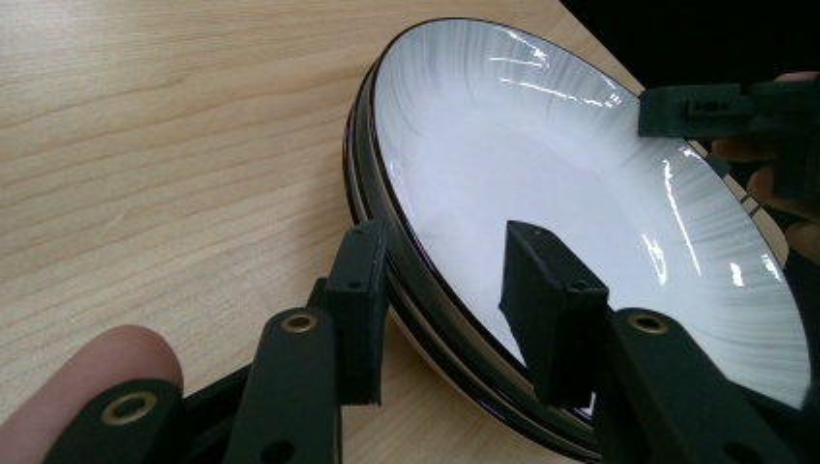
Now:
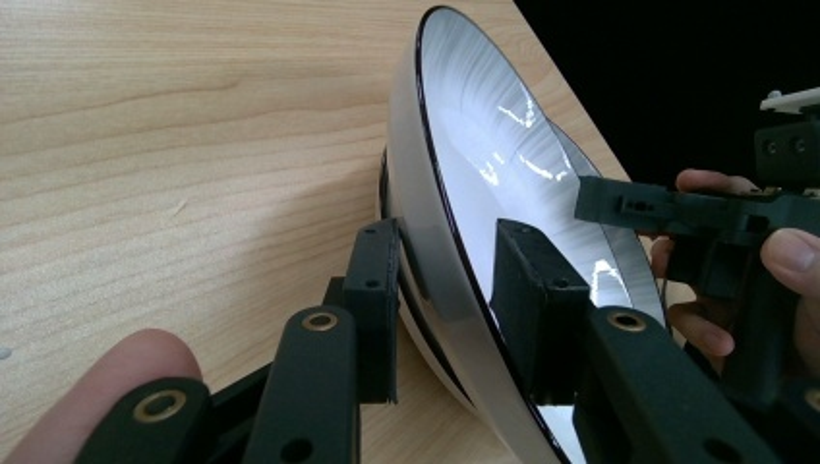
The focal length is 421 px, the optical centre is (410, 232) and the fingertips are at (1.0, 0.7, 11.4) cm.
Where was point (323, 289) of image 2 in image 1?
[311, 288]
